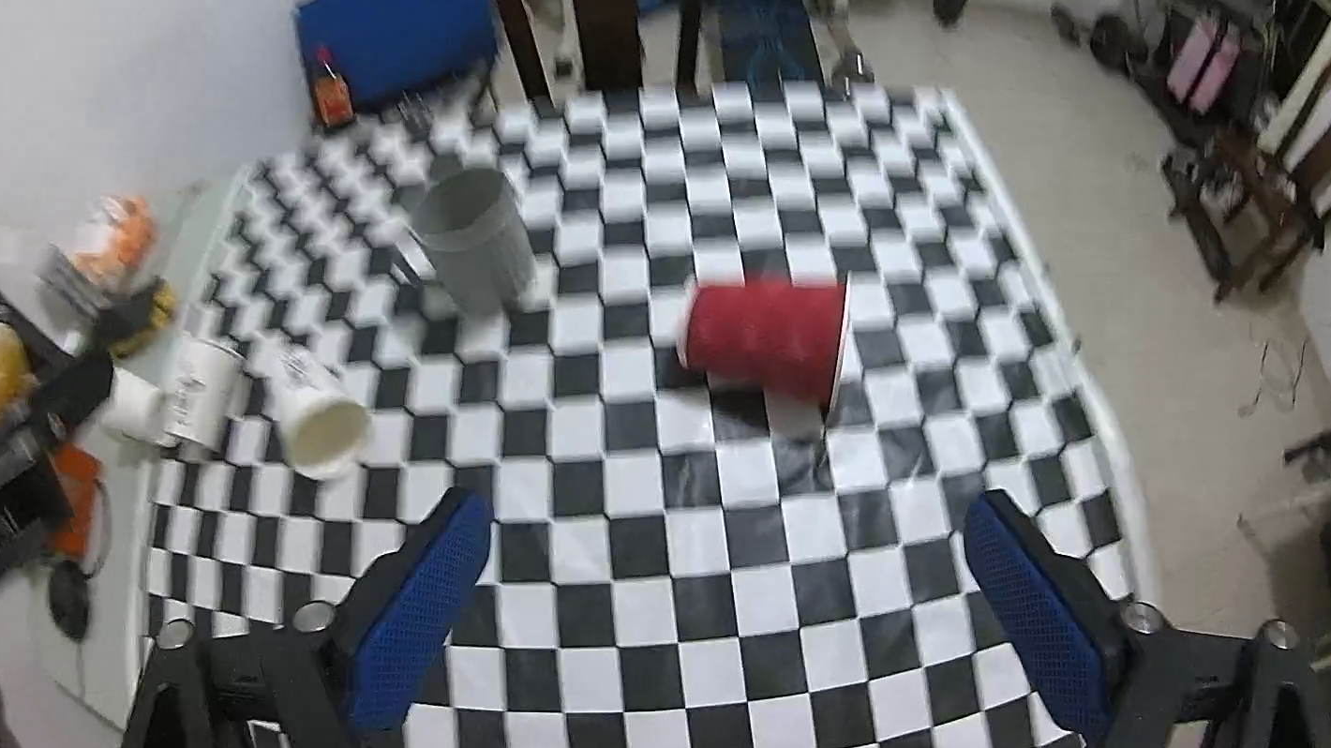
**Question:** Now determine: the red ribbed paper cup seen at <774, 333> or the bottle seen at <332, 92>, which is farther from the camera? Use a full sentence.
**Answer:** Of the two, the red ribbed paper cup seen at <774, 333> and the bottle seen at <332, 92>, the farther is the bottle.

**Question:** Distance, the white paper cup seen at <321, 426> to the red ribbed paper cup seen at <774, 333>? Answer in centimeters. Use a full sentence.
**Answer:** The distance separating the white paper cup seen at <321, 426> and the red ribbed paper cup seen at <774, 333> is roughly 32.6 cm.

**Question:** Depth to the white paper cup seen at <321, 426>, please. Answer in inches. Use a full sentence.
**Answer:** Measured from the camera, the white paper cup seen at <321, 426> is 13.1 in away.

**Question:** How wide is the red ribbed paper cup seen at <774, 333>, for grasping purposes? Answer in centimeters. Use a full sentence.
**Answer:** In reality, the red ribbed paper cup seen at <774, 333> is 6.9 cm wide.

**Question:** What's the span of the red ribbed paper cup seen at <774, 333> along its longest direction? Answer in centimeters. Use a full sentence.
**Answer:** The longest visible dimension of the red ribbed paper cup seen at <774, 333> is 10.2 cm.

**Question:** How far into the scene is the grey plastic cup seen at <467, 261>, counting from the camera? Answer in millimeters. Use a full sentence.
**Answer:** Along the camera's viewing axis, the grey plastic cup seen at <467, 261> is 372 mm out.

